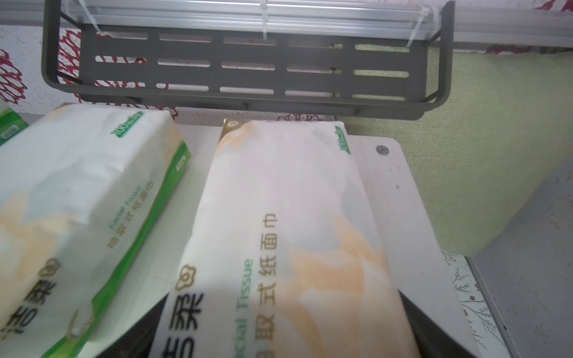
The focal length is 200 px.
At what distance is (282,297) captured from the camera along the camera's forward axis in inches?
2.74

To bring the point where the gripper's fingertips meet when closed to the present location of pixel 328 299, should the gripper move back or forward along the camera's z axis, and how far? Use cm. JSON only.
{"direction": "back", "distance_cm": 2.6}

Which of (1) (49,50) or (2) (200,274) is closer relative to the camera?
(2) (200,274)

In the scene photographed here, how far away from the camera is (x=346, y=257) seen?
0.256 feet

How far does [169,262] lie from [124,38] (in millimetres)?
312

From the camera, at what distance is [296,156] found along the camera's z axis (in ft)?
0.367

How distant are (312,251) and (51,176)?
136mm

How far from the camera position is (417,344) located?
0.212ft

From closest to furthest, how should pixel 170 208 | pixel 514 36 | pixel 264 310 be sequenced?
pixel 264 310 → pixel 170 208 → pixel 514 36

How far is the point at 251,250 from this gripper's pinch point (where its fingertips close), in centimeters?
3.1

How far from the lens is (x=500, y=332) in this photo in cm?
40.2

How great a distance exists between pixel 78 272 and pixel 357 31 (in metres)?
0.340

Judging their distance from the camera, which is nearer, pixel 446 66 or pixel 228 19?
pixel 446 66

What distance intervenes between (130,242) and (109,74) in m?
0.276

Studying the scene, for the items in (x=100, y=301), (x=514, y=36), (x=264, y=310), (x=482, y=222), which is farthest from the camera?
(x=482, y=222)

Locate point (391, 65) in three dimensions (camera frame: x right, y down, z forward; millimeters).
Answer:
(146, -139, 271)

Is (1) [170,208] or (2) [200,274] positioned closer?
(2) [200,274]

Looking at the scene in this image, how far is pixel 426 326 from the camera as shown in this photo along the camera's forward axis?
0.065 meters

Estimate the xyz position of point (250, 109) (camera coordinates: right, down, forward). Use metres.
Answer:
(-0.046, -0.086, 0.278)

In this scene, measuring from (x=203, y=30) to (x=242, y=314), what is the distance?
326 millimetres

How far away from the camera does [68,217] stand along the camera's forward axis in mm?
95

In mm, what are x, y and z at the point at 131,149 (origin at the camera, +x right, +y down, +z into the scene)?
(-95, -15, 124)

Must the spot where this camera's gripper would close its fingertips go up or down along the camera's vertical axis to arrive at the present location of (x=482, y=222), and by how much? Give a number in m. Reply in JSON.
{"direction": "down", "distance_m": 0.032}

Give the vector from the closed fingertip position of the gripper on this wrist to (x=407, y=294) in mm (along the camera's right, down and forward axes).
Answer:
(77, 19, 30)

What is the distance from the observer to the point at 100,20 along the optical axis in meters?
0.273

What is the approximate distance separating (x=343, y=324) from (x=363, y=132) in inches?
10.92

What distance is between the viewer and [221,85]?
0.906 ft
